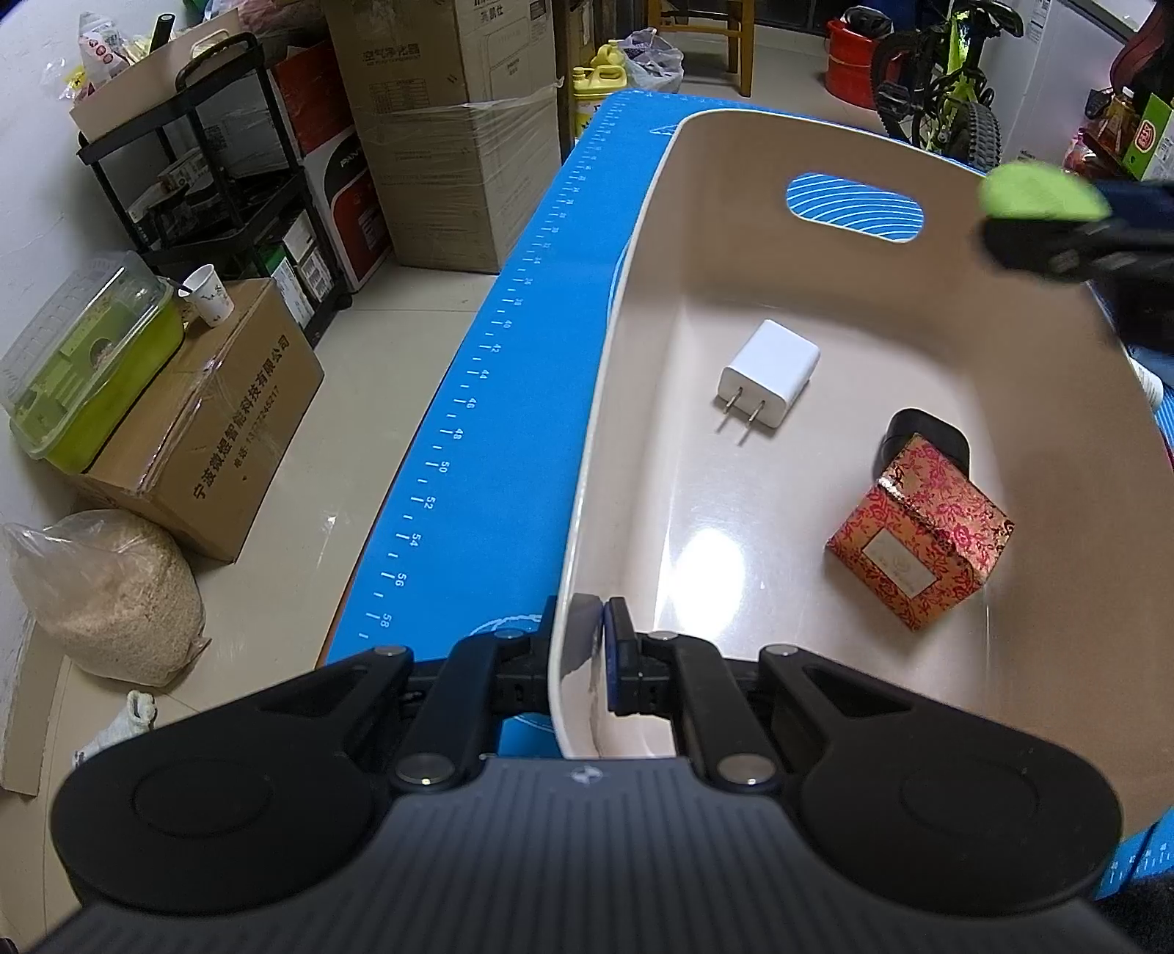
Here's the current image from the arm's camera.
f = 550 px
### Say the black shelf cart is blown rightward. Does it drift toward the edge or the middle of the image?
the middle

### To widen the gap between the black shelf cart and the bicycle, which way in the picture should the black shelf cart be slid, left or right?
left

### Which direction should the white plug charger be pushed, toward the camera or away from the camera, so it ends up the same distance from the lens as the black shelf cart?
away from the camera

